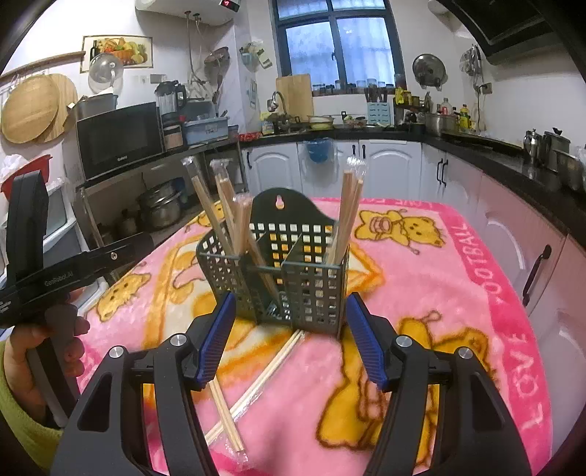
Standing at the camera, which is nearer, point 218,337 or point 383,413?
point 218,337

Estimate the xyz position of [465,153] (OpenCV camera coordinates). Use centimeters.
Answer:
(56.2, -27.9, 51.9)

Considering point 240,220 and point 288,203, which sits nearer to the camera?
point 240,220

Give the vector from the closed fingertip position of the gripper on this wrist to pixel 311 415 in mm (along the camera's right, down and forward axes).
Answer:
(18, 133, 39)

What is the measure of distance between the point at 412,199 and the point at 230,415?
58.42 inches

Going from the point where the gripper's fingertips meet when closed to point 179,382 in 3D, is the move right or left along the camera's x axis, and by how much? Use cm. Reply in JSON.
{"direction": "left", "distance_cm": 3.5}

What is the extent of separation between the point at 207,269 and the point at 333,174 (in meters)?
1.31

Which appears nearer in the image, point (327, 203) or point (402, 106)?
point (327, 203)

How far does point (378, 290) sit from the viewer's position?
31.2 centimetres

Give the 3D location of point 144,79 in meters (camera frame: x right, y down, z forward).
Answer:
(-0.967, -1.069, 0.954)

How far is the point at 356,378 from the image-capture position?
200 millimetres

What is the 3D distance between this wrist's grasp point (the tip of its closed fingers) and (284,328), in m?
0.16

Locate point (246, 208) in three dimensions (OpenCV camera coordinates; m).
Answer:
(-0.038, -0.028, 0.190)

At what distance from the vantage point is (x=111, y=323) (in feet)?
0.95

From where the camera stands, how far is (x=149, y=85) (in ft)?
3.31

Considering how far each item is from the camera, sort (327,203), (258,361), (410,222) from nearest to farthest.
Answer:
(258,361) → (410,222) → (327,203)

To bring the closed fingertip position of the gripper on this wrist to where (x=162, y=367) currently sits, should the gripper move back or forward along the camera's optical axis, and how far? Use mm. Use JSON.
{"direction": "back", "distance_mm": 72}

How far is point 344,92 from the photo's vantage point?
62.77 inches

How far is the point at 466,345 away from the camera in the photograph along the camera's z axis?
188 millimetres

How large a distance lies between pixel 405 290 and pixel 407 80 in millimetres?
1887

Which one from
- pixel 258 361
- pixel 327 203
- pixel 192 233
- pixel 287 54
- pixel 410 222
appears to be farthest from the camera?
pixel 287 54

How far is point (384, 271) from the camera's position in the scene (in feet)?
1.15

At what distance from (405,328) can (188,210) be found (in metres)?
1.25

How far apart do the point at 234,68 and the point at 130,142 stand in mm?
1303

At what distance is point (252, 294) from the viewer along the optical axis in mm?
263

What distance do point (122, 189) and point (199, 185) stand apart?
118.8 cm

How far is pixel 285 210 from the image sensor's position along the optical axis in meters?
0.27
